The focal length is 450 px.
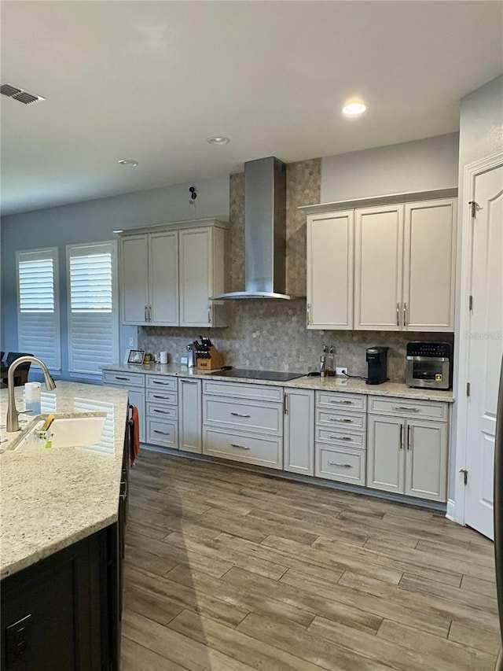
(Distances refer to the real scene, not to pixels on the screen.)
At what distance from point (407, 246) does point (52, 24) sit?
2.77 metres

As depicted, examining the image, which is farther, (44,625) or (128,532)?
(128,532)

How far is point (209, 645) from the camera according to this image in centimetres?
206

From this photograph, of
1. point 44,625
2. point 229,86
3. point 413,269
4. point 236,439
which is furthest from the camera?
point 236,439

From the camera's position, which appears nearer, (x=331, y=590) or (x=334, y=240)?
(x=331, y=590)

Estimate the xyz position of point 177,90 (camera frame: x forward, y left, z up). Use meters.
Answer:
(3.03, 0.50, 1.63)

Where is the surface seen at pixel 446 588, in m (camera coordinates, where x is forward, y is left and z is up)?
(2.48, -1.07, -1.39)

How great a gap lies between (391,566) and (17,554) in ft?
7.37

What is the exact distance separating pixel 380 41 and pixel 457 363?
208 centimetres

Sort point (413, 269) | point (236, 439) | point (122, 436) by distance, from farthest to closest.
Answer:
point (236, 439)
point (413, 269)
point (122, 436)

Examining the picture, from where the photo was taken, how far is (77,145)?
404 centimetres

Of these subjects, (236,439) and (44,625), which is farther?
(236,439)

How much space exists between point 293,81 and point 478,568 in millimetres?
3175

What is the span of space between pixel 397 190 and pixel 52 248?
4.93 metres

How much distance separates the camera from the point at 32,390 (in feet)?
9.55

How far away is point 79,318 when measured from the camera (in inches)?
249

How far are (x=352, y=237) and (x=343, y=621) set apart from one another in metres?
2.82

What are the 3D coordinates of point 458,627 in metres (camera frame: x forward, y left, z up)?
(2.17, -0.99, -1.40)

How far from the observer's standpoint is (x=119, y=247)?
5.72 meters

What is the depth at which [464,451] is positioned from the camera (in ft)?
10.4

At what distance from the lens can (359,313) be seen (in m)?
3.89

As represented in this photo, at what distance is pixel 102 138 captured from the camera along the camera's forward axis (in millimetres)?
3893

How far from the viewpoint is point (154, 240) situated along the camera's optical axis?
5.12 m
